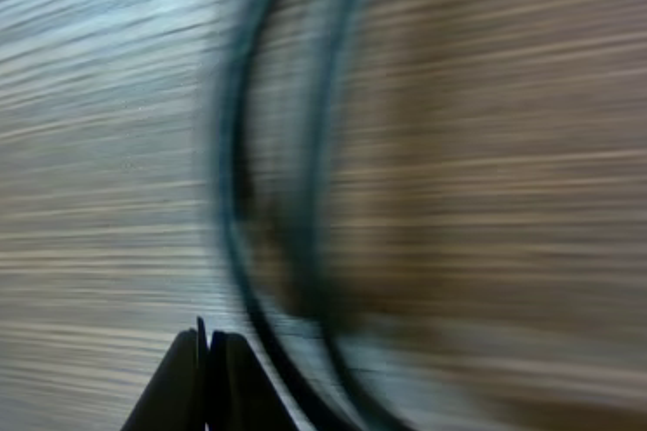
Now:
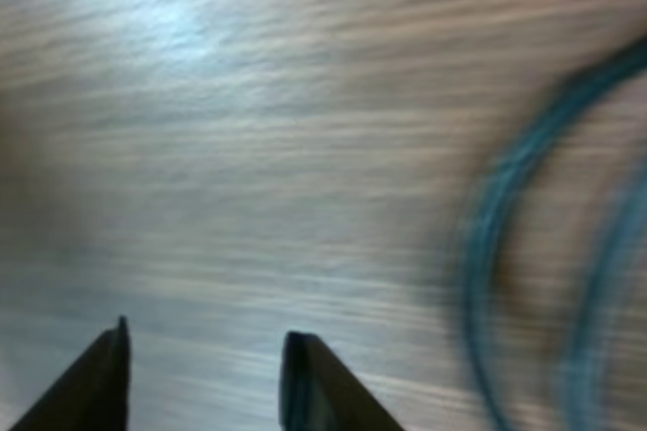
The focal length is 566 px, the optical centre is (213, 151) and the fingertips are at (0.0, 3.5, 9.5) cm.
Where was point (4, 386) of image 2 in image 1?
out of view
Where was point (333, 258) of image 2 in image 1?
[114, 204]
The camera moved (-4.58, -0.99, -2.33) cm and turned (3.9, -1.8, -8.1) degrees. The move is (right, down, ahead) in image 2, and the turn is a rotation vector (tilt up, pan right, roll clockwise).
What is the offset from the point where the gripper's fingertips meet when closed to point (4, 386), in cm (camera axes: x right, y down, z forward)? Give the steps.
Match in image 1: out of view, so can't triangulate
Estimated depth ≈ 22.1 cm
Right of the camera = (x - centre x) * depth / focal length = (4 - 213) * 22.1 / 566 = -8.2 cm
Down from the camera = (y - centre y) * depth / focal length = (386 - 151) * 22.1 / 566 = 9.2 cm
From the fingertips = (right, down, depth) - fingertips = (-8.2, 9.2, 22.1) - (0.0, 3.5, 9.5) = (-8.2, 5.7, 12.6) cm
Would closing now pinch that exact spot? no
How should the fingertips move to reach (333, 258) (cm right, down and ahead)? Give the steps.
Match in image 1: (114, 204)
Lens distortion: small
Corrected for the turn = (114, 204) rotated by (-3.9, 1.8, 8.1) degrees = (122, 229)
Disparity in x = 122 - 333 = -211 px
Pixels from centre = 122 - 213 = -91 px
Depth = (focal length * move right - pixels from centre * move ahead) / disparity = (566 * (-4.58) - (-91) * (-2.33)) / (-211) = (-2592.28 - 212.03) / (-211) = -2804.31 / (-211) = 13.3 cm
Right of the camera = (x - centre x) * depth / focal length = (333 - 213) * 13.3 / 566 = 2.8 cm
Down from the camera = (y - centre y) * depth / focal length = (258 - 151) * 13.3 / 566 = 2.5 cm
From the fingertips = (right, down, depth) - fingertips = (2.8, 2.5, 13.3) - (0.0, 3.5, 9.5) = (2.8, -1.0, 3.8) cm
Would closing now pinch that exact spot? no
